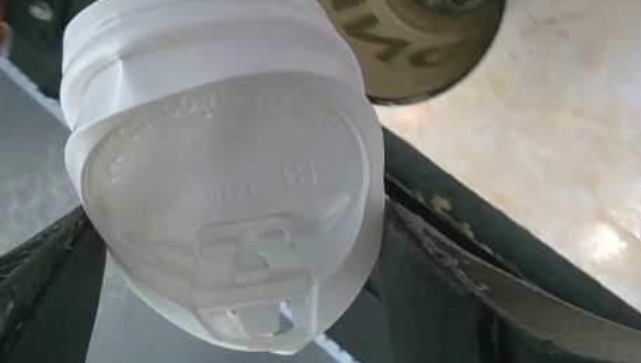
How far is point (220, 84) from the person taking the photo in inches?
4.06

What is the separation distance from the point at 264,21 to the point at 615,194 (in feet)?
0.84

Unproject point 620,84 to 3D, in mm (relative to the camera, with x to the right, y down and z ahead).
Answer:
(136, -45, 289)

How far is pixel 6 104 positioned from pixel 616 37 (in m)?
0.45

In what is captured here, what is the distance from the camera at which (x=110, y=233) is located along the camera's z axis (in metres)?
0.12

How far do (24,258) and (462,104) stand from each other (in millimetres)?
262

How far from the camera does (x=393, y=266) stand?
13.6cm

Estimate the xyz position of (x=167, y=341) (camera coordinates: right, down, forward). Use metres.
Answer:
(-0.127, 0.132, 0.502)

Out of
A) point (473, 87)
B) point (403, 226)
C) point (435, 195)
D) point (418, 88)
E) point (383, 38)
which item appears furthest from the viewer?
point (435, 195)

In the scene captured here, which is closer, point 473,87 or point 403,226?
point 403,226

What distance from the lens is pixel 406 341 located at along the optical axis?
127 millimetres

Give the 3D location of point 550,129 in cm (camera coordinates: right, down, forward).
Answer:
(11.2, -2.6, 31.0)

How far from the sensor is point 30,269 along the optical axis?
0.314 ft

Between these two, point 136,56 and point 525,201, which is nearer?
point 136,56

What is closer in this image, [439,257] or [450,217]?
[439,257]

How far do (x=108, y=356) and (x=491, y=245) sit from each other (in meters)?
0.37

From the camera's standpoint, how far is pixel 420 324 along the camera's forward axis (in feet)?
0.38

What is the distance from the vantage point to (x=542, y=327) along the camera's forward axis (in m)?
0.08

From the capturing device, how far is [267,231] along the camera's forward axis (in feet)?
0.41

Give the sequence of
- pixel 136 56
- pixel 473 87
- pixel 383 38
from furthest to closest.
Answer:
pixel 473 87, pixel 383 38, pixel 136 56

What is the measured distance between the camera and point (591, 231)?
1.057 ft

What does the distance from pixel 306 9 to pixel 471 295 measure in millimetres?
58

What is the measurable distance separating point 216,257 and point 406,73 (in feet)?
0.50
